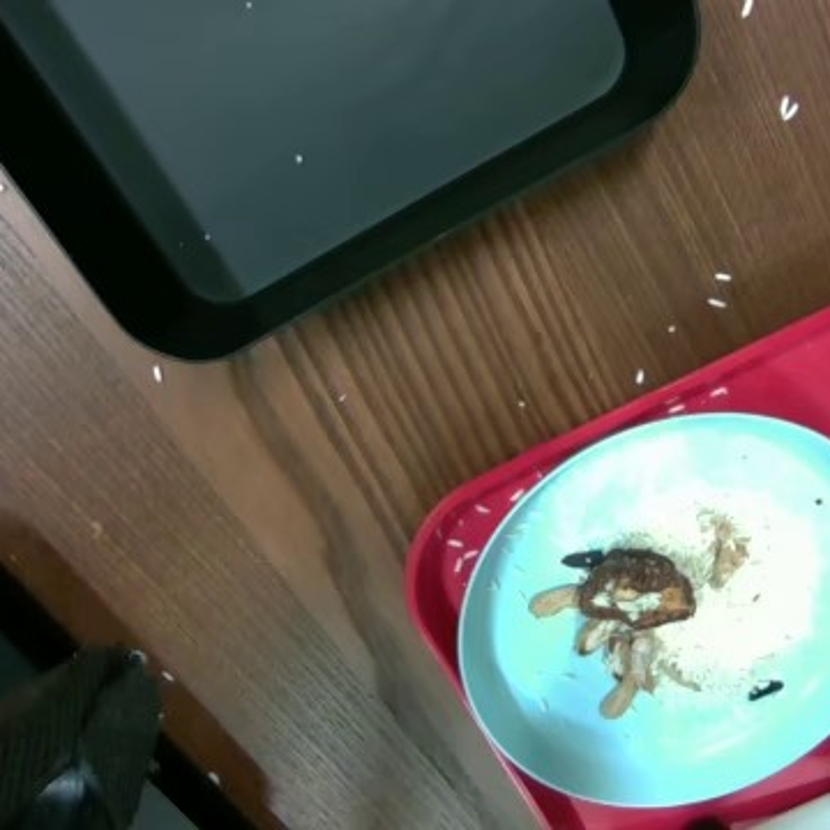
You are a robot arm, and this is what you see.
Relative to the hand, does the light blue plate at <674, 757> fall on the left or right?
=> Right
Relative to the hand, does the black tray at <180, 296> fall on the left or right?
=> Left
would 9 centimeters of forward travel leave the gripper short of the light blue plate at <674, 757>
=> Yep
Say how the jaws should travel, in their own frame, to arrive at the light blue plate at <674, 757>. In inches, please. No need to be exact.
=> 3 inches right, 8 inches down and 6 inches forward
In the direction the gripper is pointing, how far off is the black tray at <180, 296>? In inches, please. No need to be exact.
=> 7 inches
